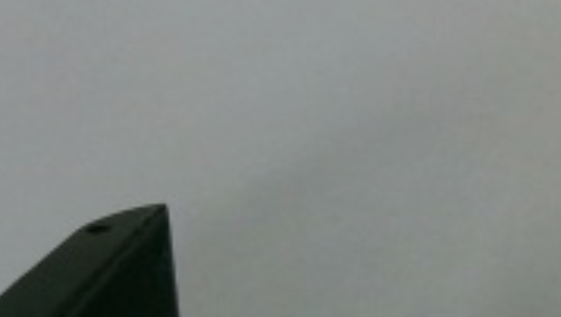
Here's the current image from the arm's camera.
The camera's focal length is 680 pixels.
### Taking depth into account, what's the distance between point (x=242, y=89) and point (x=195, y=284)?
0.064 m

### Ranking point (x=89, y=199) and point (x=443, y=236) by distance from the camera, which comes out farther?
point (x=89, y=199)

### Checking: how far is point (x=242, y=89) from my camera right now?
0.211 m

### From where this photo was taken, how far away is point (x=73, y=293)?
0.078 m

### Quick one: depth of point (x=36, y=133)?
0.218 m

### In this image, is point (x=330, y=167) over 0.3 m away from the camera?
nope

